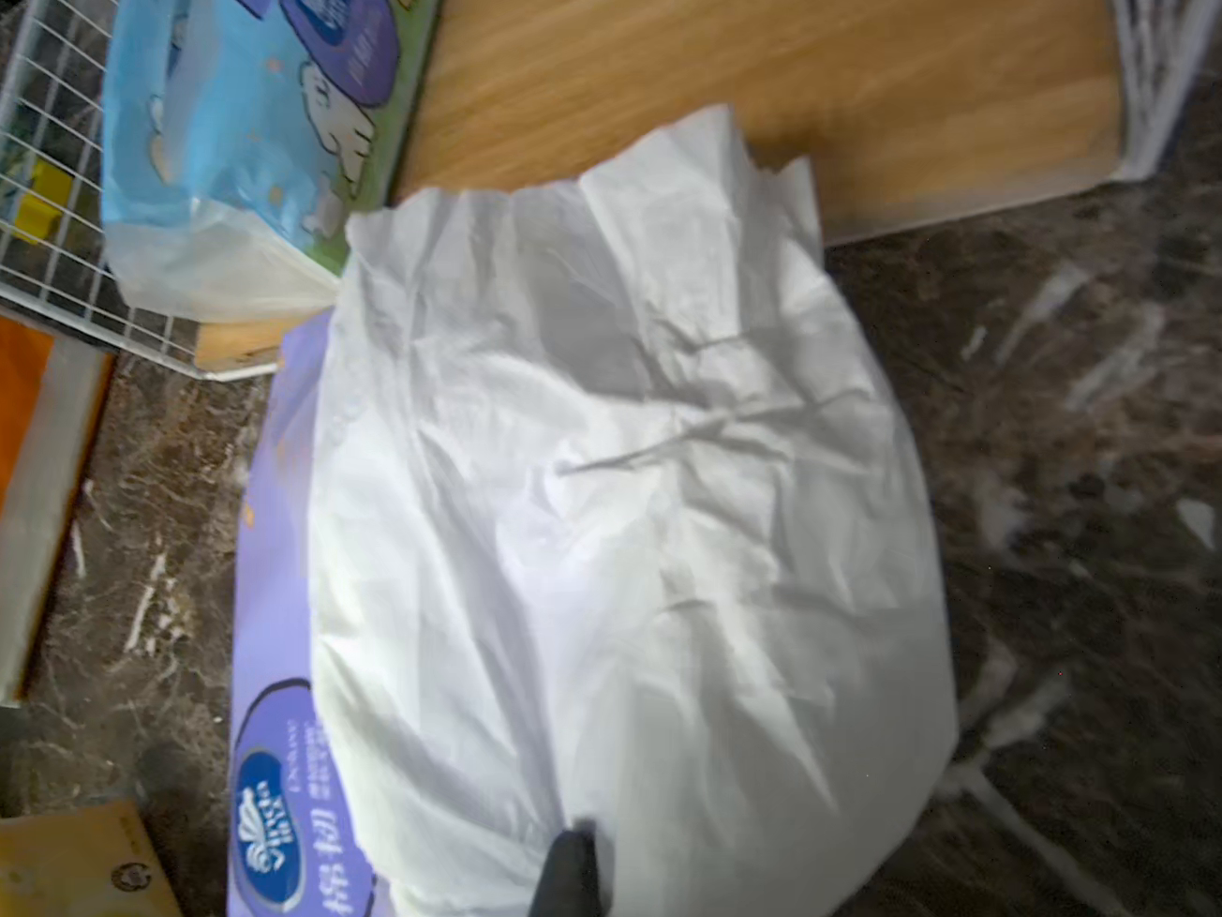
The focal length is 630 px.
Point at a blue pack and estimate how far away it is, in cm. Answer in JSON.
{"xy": [274, 17], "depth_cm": 17.8}
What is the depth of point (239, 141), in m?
0.172
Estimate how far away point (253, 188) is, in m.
0.167
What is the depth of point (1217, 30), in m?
0.128
